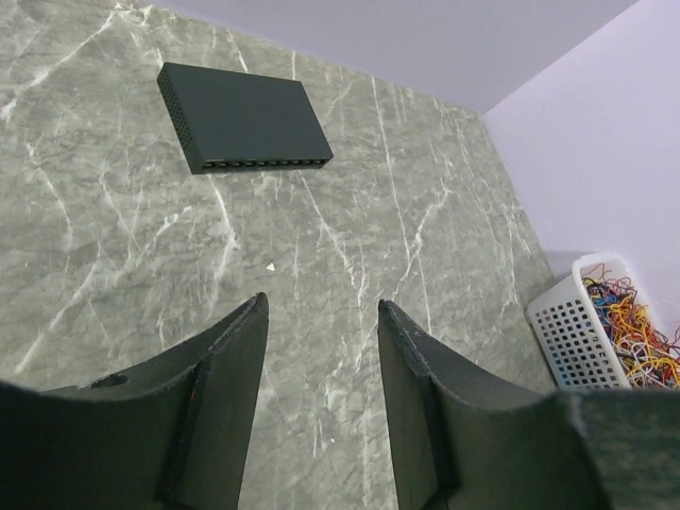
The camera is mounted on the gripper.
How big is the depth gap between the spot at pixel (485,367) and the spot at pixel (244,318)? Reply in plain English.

My estimate is 0.404 metres.

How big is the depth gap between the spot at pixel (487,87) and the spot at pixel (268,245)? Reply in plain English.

My estimate is 0.397 metres.

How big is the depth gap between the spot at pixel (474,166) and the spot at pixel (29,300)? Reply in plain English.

My estimate is 0.480 metres.

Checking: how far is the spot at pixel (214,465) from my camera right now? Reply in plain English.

It's roughly 0.089 metres from the lens.

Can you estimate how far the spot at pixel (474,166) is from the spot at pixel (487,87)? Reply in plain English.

The distance is about 0.172 metres.

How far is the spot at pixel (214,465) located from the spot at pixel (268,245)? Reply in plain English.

I'd say 0.306 metres.

